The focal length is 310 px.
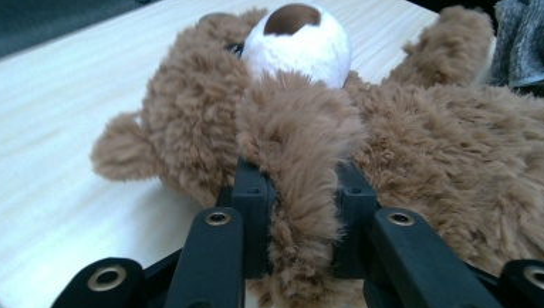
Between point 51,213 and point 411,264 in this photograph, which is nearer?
point 411,264

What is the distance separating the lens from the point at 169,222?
0.658 ft

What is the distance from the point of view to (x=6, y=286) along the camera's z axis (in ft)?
0.546

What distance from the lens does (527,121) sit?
0.344 ft

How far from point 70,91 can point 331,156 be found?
267 millimetres

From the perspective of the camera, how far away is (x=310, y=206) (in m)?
0.081

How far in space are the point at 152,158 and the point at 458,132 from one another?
0.122 meters

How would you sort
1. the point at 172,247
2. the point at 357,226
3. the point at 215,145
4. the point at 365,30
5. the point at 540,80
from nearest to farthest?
the point at 357,226 → the point at 215,145 → the point at 172,247 → the point at 540,80 → the point at 365,30

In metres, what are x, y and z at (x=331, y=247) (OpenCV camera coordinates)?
(0.016, 0.025, 0.081)

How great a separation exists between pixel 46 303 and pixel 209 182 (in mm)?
130

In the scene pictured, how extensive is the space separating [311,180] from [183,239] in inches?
5.43

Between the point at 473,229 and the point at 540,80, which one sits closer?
the point at 473,229

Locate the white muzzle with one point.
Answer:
[296, 41]

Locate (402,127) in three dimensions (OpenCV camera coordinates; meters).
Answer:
(0.045, -0.009, 0.107)

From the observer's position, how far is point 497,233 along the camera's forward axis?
0.320 feet

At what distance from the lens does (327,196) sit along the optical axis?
8.1 centimetres

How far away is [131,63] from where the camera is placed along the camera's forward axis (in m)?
0.294

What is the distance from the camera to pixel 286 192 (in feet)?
0.276
